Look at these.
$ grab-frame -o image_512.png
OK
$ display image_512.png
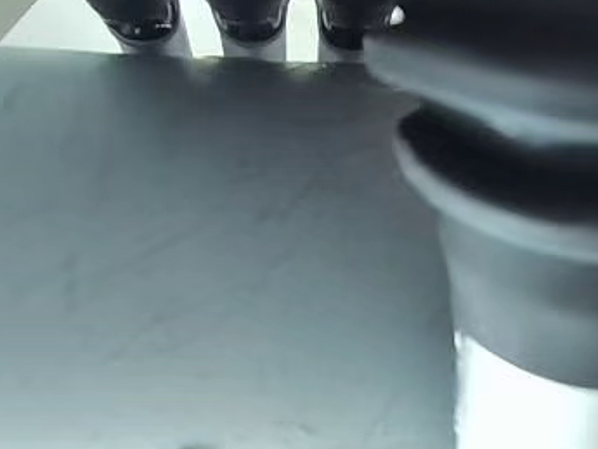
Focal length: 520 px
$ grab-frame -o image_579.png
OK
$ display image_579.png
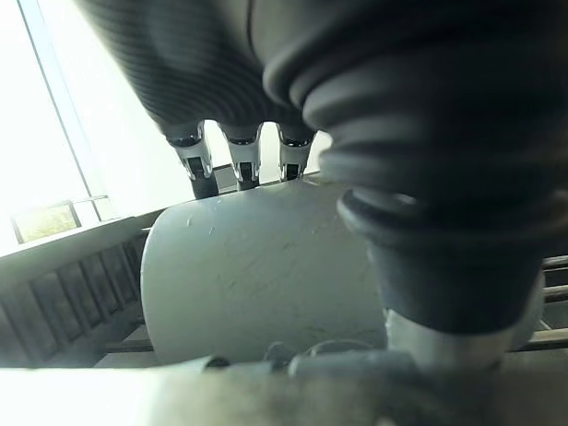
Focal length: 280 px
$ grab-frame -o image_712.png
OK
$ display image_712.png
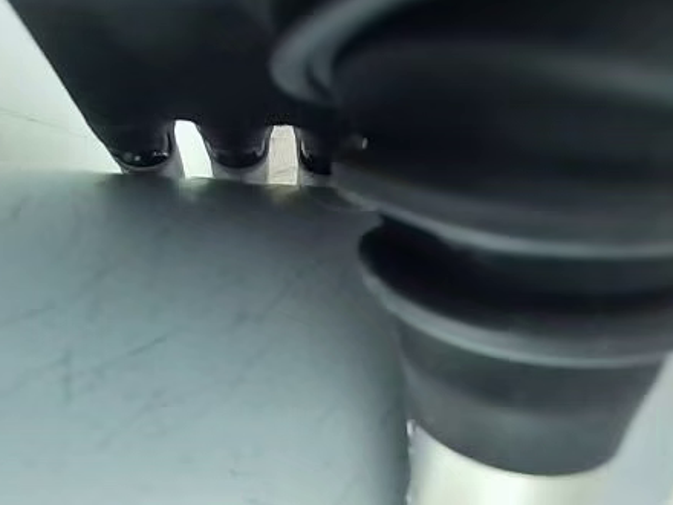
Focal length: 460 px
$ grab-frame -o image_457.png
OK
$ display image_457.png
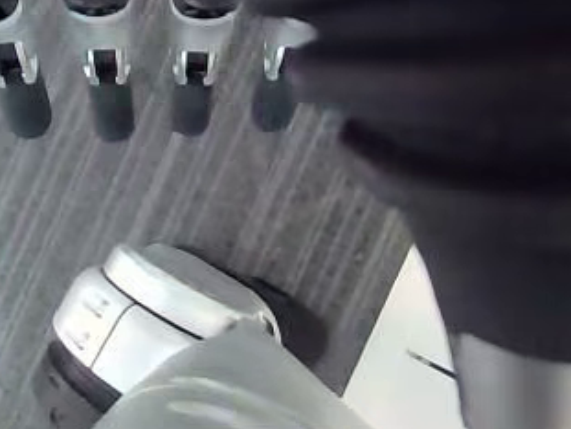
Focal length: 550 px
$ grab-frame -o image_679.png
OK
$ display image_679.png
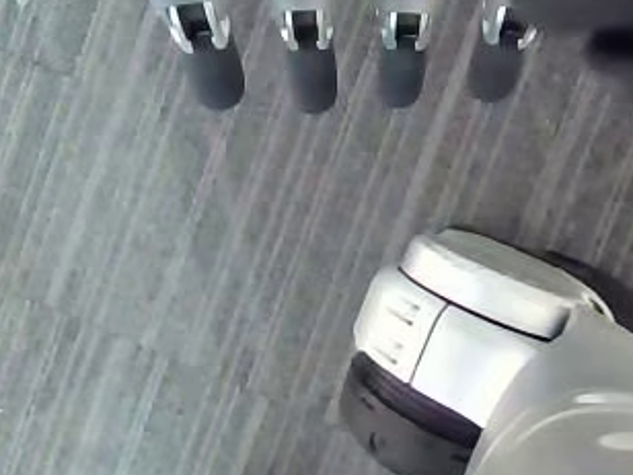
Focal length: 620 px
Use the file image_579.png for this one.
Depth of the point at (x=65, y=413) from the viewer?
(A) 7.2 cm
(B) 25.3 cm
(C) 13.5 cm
A
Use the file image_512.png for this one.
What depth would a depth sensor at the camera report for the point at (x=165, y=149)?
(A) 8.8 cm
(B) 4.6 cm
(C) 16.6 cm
A
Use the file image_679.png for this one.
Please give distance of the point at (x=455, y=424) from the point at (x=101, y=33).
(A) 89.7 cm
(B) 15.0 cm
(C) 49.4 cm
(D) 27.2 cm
C
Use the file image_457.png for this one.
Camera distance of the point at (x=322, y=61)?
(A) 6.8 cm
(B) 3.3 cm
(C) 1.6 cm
A
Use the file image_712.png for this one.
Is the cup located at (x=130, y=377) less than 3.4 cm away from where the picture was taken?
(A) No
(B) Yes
A
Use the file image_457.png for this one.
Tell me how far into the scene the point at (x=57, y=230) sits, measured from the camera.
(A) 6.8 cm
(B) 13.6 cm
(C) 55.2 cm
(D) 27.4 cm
C
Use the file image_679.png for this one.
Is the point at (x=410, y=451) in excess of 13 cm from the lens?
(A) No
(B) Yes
B
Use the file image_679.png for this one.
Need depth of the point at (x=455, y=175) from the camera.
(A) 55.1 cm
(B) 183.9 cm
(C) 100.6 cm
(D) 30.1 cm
A
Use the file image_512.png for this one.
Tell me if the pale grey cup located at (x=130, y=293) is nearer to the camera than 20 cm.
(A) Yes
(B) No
A
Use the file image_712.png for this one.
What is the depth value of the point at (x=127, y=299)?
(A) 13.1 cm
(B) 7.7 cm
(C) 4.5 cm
B
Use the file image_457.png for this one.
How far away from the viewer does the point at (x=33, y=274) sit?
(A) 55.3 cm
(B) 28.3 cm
A
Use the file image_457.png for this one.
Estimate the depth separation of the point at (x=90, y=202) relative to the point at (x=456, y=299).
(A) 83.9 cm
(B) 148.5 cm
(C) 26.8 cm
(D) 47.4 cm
D
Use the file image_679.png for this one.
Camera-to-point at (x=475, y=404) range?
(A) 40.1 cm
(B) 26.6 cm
B
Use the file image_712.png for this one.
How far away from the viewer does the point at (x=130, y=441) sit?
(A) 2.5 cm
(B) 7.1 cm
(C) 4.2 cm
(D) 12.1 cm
B
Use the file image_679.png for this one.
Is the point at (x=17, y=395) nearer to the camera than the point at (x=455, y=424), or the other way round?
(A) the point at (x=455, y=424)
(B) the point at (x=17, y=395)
A
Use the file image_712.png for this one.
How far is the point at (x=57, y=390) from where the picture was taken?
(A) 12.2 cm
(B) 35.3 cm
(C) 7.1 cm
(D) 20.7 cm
C
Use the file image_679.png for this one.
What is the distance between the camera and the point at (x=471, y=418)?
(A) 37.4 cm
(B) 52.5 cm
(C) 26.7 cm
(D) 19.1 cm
C
